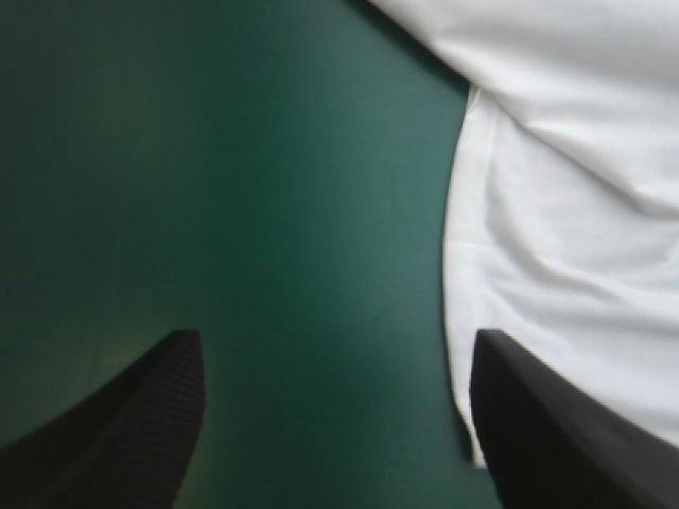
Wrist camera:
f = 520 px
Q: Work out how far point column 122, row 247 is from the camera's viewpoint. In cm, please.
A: 34.3cm
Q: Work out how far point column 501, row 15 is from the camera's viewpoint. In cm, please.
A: 36.9cm
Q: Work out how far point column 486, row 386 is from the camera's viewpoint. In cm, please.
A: 10.8cm
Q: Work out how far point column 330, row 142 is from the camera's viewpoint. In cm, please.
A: 35.7cm
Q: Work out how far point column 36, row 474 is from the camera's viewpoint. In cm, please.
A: 6.5cm
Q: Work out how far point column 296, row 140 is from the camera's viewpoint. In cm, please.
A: 35.8cm
